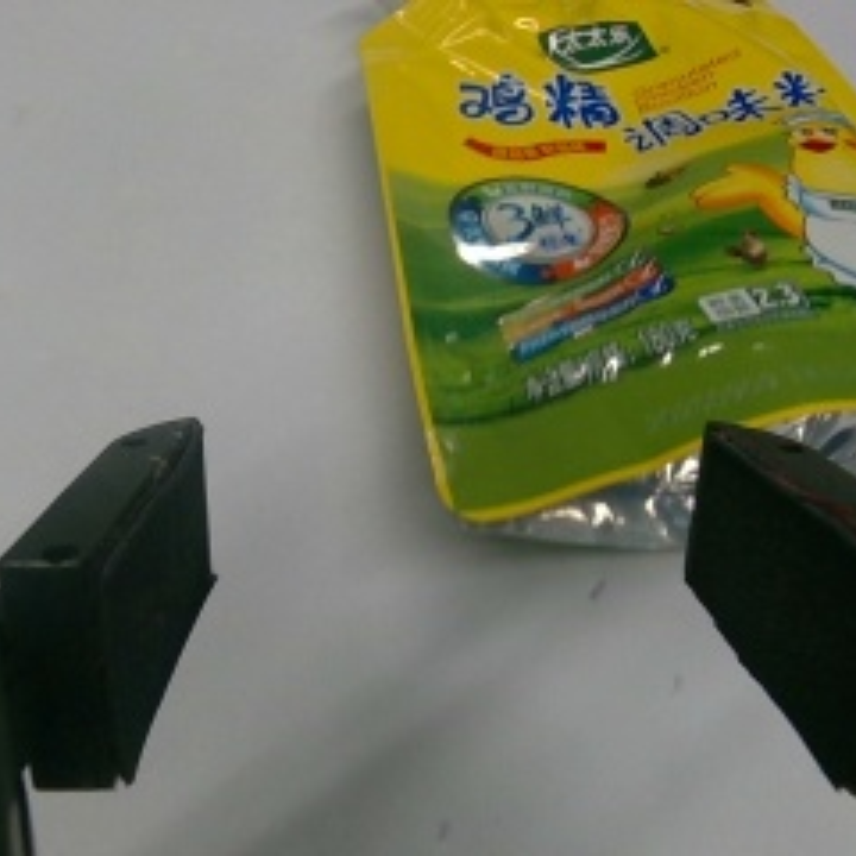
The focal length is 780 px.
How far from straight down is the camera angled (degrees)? 32
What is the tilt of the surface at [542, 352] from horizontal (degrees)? 25
